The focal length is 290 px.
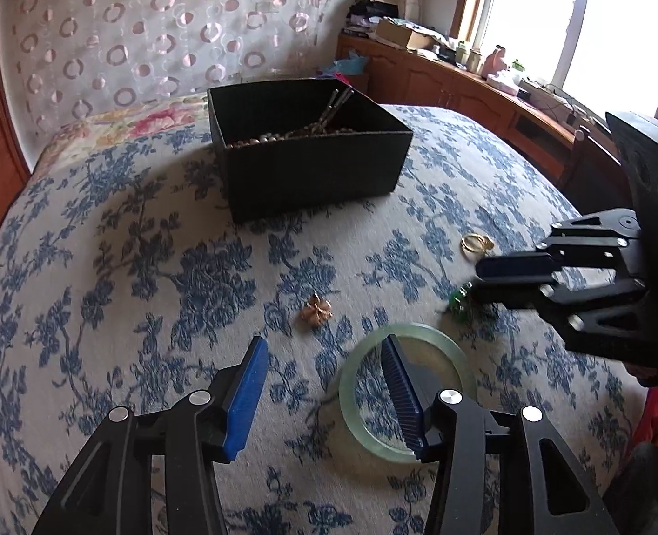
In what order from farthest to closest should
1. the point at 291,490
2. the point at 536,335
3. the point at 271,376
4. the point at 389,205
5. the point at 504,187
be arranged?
1. the point at 504,187
2. the point at 389,205
3. the point at 536,335
4. the point at 271,376
5. the point at 291,490

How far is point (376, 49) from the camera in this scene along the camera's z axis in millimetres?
1472

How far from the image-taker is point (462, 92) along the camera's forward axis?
1.135 m

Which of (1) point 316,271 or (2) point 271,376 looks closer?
(2) point 271,376

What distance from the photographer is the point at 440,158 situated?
0.912 ft

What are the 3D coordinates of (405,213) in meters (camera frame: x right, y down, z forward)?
(0.058, -0.040, 0.208)

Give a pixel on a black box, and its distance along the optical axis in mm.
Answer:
[306, 159], 161 mm

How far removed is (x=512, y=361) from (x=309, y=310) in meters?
0.127

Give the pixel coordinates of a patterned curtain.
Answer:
(162, 23)

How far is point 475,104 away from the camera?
1.102 meters

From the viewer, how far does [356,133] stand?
161mm

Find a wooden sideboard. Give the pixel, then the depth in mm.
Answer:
(466,84), 1090 mm

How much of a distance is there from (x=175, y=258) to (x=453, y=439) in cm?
16.7

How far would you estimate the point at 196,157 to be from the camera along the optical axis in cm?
22.5

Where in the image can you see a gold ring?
(476, 242)

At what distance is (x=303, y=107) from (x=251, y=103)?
0.051m

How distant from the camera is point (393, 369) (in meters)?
0.092

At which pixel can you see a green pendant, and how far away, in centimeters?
(458,301), 15.6 centimeters

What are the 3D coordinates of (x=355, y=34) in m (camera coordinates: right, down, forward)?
(0.200, -1.726, 1.594)

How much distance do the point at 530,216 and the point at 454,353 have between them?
0.664 feet

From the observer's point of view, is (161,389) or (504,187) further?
(504,187)

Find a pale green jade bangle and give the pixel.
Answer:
(359, 373)

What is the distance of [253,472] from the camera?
95 millimetres
